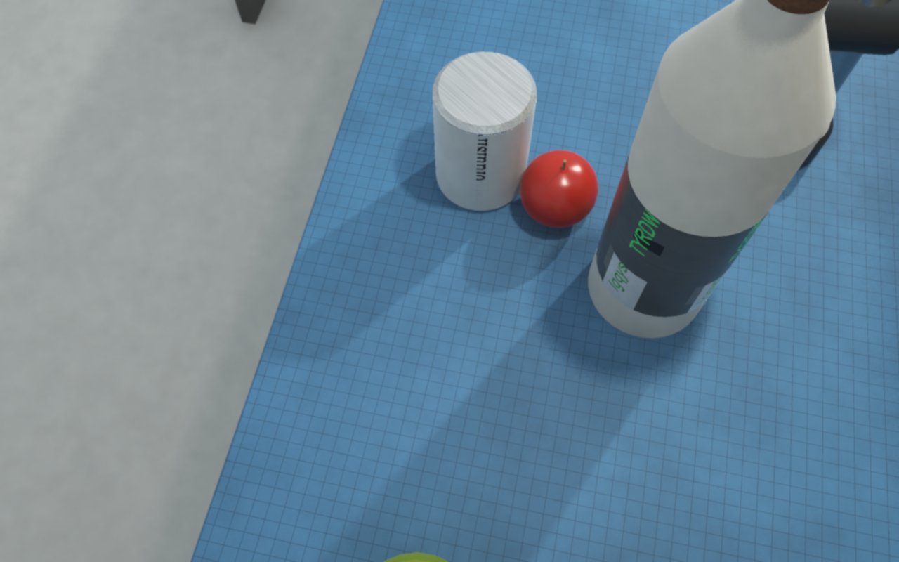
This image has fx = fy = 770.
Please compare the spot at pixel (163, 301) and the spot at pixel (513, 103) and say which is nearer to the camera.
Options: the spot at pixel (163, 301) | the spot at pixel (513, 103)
the spot at pixel (513, 103)
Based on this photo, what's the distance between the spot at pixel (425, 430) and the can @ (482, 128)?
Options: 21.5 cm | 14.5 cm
21.5 cm
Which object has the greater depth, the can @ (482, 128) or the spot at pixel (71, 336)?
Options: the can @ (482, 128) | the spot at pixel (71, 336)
the spot at pixel (71, 336)
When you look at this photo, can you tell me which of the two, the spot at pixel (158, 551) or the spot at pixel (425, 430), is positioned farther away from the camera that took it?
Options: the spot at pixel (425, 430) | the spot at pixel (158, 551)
the spot at pixel (158, 551)
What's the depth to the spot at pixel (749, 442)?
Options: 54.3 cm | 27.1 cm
54.3 cm
